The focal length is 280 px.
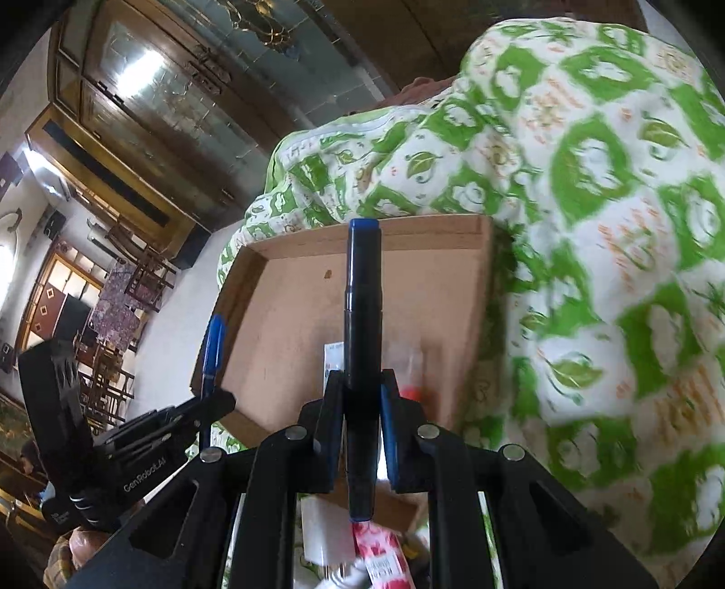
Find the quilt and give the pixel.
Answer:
[612, 227]

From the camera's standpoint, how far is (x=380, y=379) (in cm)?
10.9

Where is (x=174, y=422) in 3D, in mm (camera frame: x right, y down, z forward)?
(-120, 75, 136)

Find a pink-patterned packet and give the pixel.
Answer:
(381, 557)

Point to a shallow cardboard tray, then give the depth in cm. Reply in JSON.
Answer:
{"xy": [453, 236], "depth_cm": 19.9}

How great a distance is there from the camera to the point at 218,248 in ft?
6.960

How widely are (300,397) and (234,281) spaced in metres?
0.190

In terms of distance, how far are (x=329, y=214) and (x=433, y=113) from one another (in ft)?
0.522

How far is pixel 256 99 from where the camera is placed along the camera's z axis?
3.224 ft

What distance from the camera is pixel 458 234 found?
19.5 centimetres

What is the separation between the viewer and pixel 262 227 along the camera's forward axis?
0.335 meters

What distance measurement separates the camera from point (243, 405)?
0.897ft

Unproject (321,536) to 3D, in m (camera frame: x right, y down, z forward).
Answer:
(-0.028, 0.161, 0.142)

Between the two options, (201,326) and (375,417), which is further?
(201,326)

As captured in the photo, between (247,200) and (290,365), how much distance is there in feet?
6.355

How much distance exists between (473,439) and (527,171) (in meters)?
0.174

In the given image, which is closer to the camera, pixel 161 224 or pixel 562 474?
pixel 562 474

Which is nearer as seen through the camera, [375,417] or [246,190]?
[375,417]

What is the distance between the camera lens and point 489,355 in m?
0.169

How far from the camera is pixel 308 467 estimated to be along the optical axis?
69 mm
